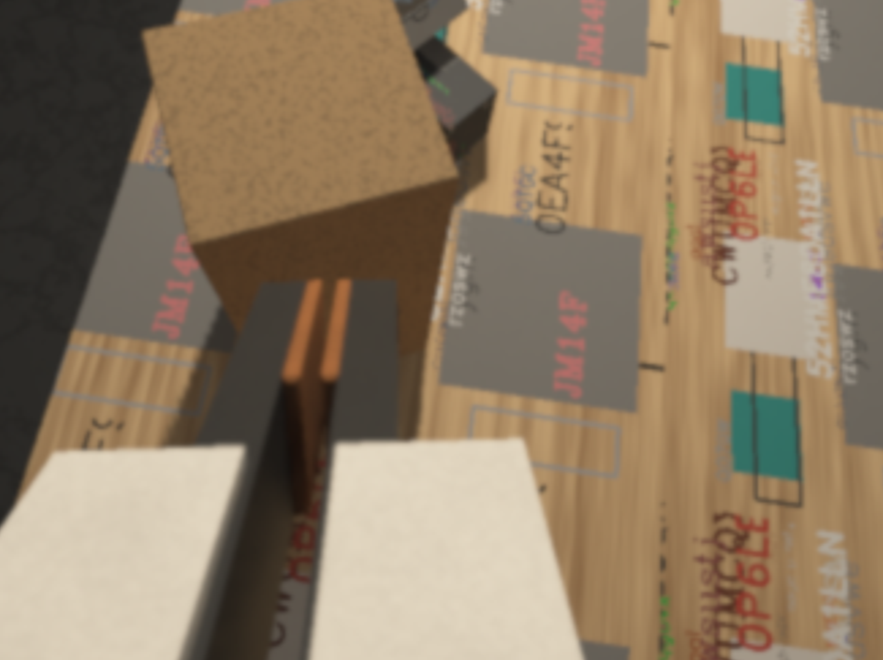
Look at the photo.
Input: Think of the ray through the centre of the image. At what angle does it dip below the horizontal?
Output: 72 deg.
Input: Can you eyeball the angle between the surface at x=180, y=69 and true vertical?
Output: 90 deg.
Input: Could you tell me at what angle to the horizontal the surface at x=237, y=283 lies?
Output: 90 deg.
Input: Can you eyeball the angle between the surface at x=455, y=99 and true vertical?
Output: 89 deg.
